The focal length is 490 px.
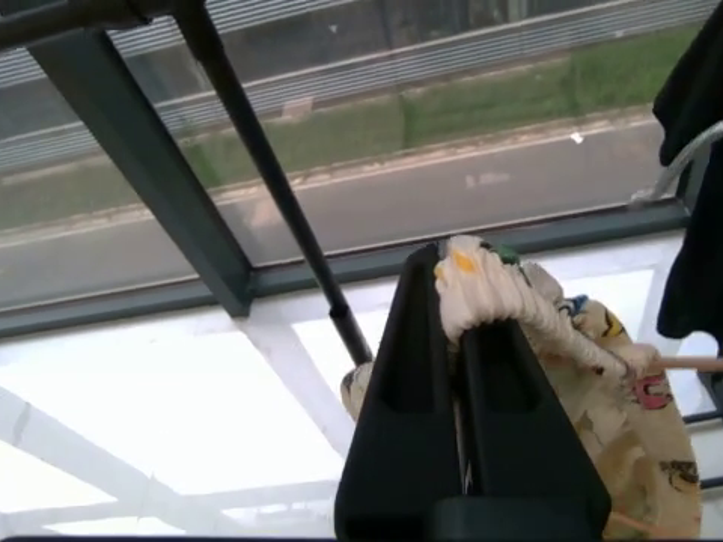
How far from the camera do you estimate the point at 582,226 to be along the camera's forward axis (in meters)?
1.700

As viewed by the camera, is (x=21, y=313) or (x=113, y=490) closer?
(x=113, y=490)

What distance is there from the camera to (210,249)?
172.1 cm

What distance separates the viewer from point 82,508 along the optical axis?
1.507 meters

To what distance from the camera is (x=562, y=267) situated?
166.4cm

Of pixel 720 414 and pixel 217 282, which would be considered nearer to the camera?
pixel 720 414

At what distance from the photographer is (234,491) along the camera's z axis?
4.645 feet

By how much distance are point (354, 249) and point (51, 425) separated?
3.952 feet

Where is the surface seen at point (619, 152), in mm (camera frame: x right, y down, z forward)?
(880, -403, 1608)

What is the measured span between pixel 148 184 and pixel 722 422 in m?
1.738

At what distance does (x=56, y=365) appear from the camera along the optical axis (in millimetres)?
1943

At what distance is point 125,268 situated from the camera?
6.469 feet

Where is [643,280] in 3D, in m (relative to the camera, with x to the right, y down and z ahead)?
(0.927, 0.032, 1.544)

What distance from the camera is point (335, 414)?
1.503 metres

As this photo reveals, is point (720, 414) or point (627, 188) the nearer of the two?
point (720, 414)

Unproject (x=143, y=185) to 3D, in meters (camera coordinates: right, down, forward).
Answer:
(-0.651, -0.257, 1.531)

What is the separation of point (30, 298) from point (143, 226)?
2.282 feet

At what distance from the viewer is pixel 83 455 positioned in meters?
1.634

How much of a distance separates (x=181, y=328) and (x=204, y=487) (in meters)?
0.651

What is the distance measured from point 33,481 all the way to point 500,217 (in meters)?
1.775

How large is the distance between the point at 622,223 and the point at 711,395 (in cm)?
64.4
